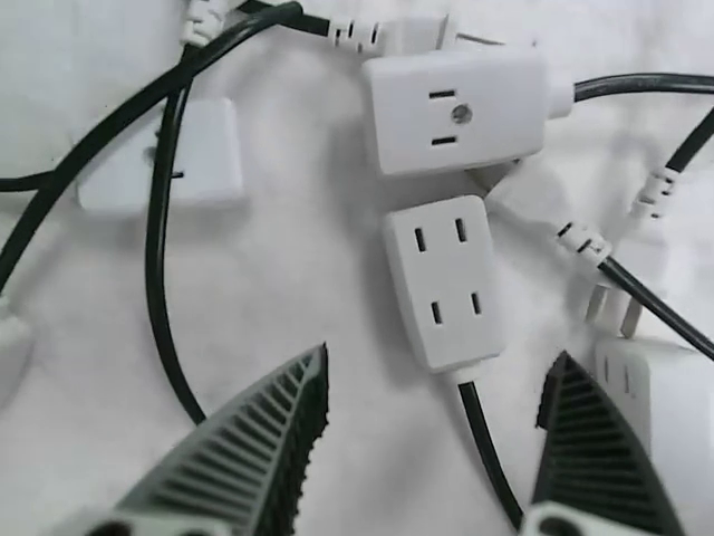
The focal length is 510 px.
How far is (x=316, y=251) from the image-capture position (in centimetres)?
14.7

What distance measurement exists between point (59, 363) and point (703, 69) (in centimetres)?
20.0

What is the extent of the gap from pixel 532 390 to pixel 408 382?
0.037m

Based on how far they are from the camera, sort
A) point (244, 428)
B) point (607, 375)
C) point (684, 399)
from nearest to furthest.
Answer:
point (244, 428) < point (684, 399) < point (607, 375)

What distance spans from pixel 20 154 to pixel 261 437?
112 mm

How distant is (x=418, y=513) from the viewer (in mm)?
161

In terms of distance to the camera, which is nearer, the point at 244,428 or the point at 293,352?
the point at 244,428

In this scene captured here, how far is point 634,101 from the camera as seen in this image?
13.5 centimetres

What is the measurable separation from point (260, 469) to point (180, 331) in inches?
2.96

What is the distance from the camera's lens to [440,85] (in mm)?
117

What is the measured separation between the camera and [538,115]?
0.121m

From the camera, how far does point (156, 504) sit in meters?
0.080

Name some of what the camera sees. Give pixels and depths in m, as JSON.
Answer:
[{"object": "two-outlet socket block", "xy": [441, 278], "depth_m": 0.132}]

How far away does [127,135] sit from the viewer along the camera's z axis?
12.7 centimetres

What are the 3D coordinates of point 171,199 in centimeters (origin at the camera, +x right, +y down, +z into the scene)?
(-4.4, -1.6, 12.8)

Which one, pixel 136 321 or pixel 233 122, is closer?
pixel 233 122

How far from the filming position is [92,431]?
158 millimetres

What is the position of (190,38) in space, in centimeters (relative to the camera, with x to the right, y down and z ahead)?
(-3.9, -5.6, 12.8)
